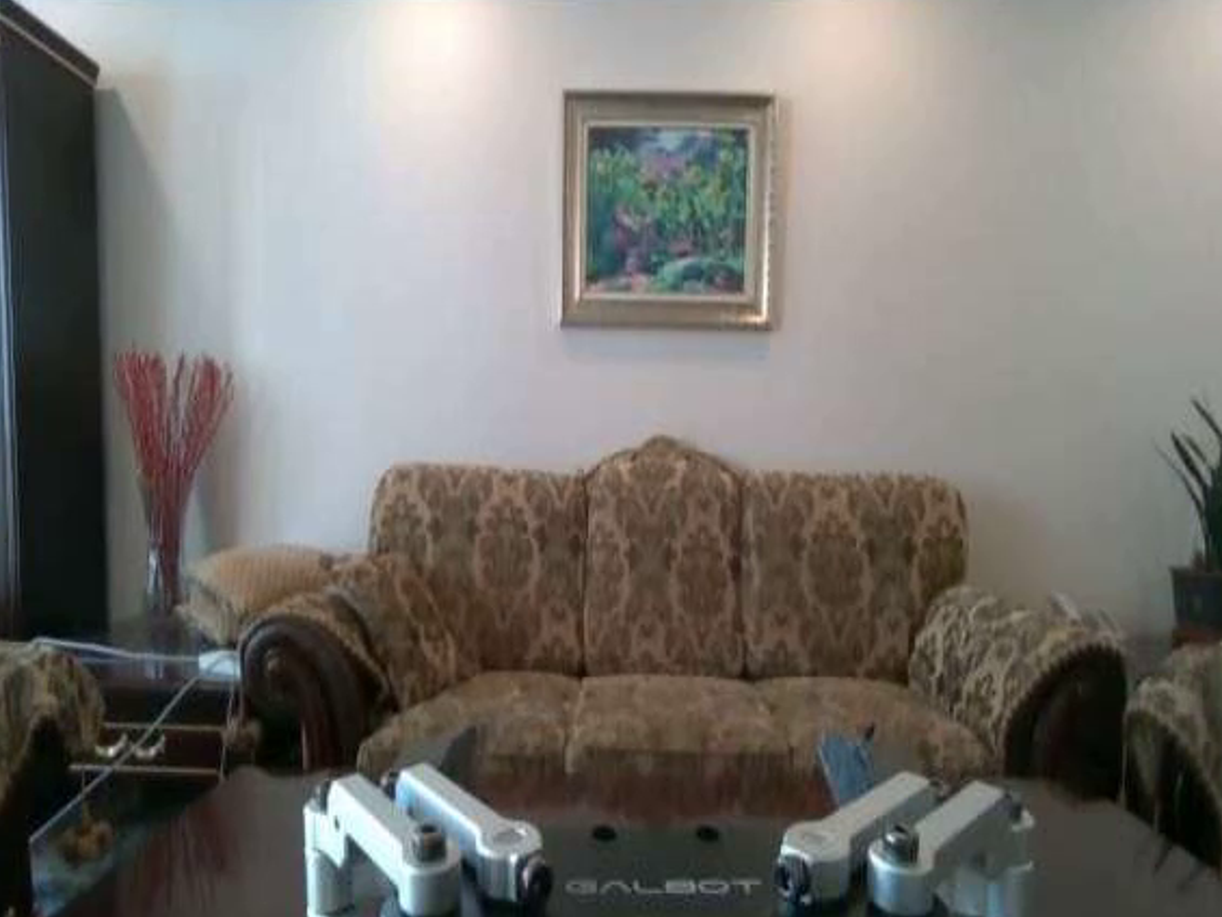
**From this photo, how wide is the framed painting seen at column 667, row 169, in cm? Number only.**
78.7

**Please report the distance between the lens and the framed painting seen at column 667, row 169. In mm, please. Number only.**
2667

